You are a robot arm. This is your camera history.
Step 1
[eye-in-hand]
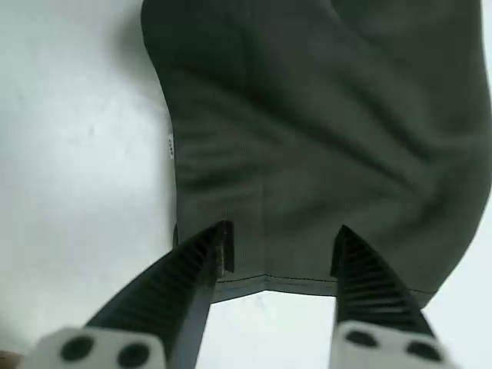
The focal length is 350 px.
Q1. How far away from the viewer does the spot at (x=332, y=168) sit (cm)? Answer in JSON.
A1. {"result_cm": 19.4}

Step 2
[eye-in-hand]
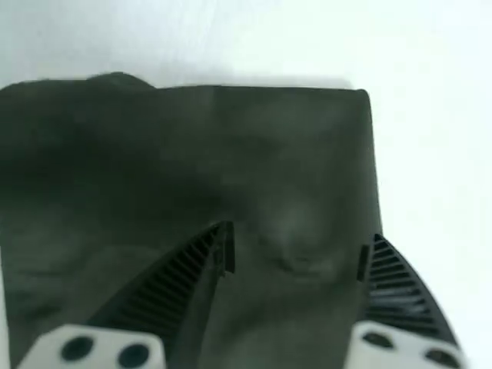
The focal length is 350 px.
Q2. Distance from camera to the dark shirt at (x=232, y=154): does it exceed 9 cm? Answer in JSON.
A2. {"result": true}

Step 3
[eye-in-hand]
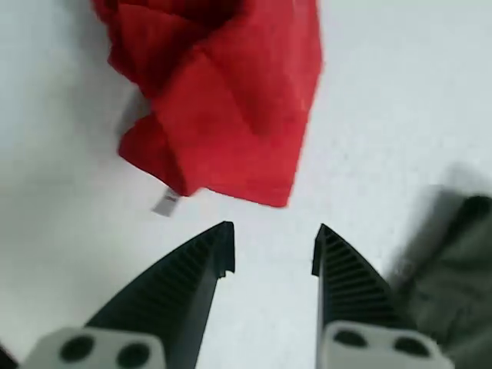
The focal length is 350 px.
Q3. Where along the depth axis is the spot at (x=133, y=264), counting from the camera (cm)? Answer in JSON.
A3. {"result_cm": 24.1}

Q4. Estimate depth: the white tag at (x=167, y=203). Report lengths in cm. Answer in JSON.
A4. {"result_cm": 24.0}

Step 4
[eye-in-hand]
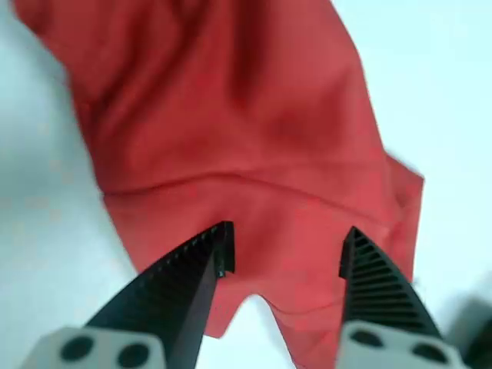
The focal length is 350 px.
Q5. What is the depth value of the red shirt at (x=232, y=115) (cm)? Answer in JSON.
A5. {"result_cm": 17.3}

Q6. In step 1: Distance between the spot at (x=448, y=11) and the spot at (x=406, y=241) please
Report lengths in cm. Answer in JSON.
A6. {"result_cm": 12.2}

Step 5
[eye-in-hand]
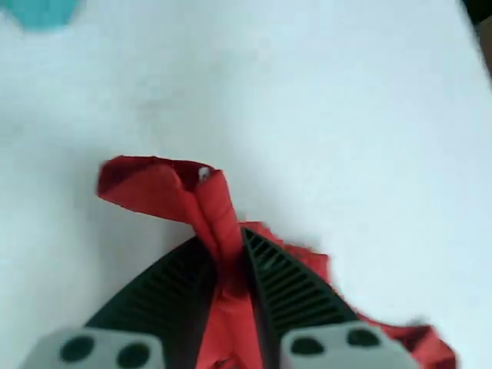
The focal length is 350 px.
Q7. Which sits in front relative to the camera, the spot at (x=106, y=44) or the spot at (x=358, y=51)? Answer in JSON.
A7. {"result": "spot at (x=106, y=44)"}

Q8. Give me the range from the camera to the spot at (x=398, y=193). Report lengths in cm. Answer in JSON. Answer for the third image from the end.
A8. {"result_cm": 26.1}

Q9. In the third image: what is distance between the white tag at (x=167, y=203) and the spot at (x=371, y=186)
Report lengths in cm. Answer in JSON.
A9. {"result_cm": 14.8}

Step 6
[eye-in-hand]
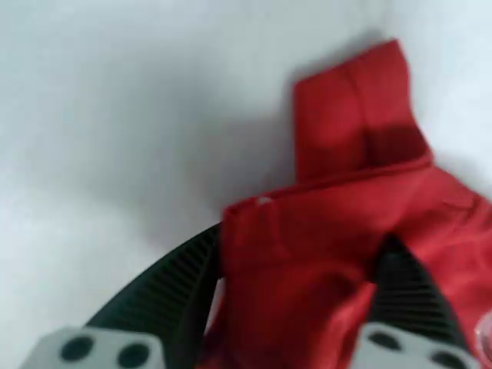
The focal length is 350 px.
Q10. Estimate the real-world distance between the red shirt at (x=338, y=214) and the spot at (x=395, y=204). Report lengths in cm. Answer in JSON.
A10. {"result_cm": 2.0}

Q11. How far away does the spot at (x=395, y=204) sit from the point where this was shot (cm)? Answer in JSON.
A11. {"result_cm": 11.7}

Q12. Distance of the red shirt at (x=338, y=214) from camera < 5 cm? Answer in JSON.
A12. {"result": false}

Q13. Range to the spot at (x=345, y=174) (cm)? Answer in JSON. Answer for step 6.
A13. {"result_cm": 11.6}

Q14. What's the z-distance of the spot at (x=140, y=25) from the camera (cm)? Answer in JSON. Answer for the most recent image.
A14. {"result_cm": 10.8}

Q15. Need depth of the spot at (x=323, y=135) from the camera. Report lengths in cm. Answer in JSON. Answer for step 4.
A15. {"result_cm": 17.8}

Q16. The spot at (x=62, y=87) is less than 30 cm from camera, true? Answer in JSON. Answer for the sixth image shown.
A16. {"result": true}

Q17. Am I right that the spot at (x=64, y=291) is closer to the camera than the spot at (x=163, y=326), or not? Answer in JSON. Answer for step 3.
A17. {"result": false}

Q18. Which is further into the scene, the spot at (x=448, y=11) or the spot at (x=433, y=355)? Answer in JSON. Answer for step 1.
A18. {"result": "spot at (x=448, y=11)"}

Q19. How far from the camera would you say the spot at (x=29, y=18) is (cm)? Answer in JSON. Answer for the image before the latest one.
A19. {"result_cm": 21.3}

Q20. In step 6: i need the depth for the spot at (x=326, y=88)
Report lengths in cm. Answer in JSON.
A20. {"result_cm": 11.3}

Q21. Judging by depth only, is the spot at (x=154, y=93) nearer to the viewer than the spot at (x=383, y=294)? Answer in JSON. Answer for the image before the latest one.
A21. {"result": true}

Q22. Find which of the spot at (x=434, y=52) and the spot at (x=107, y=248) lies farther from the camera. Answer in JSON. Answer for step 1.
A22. {"result": "spot at (x=107, y=248)"}

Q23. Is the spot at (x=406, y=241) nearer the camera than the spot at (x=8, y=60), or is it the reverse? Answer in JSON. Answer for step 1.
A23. {"result": "spot at (x=8, y=60)"}

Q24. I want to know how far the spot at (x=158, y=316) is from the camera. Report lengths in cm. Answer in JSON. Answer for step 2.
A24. {"result_cm": 8.6}

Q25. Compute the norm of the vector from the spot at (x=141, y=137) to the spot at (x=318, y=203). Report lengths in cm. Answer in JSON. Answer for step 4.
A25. {"result_cm": 9.4}

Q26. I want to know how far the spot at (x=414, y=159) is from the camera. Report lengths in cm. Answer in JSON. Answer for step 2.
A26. {"result_cm": 17.2}

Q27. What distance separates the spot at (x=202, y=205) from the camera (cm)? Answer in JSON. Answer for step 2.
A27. {"result_cm": 14.7}

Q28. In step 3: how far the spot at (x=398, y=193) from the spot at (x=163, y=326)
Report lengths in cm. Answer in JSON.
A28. {"result_cm": 22.2}

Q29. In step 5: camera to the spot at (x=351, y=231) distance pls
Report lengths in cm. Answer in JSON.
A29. {"result_cm": 26.5}

